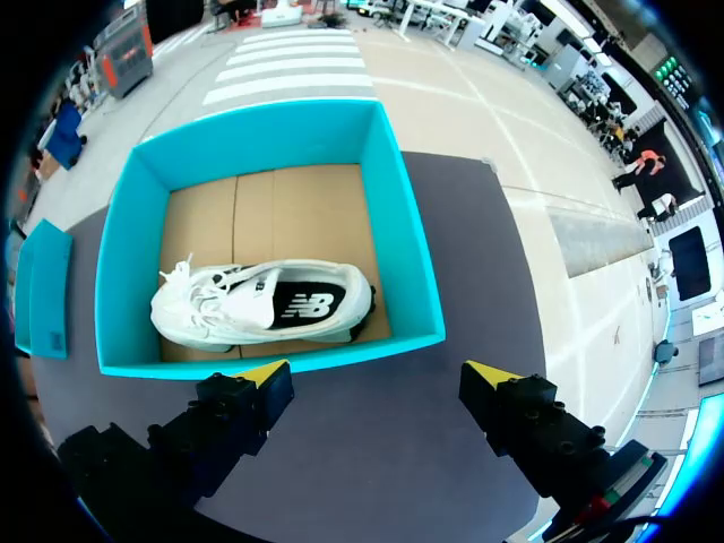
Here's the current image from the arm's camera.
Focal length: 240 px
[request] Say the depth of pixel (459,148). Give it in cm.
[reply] 153.0 cm
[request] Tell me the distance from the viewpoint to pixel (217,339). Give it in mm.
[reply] 203 mm
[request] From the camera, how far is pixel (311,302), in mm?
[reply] 266 mm
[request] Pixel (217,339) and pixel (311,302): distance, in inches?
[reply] 4.6 in
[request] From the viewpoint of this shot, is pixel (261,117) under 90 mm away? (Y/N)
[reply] N
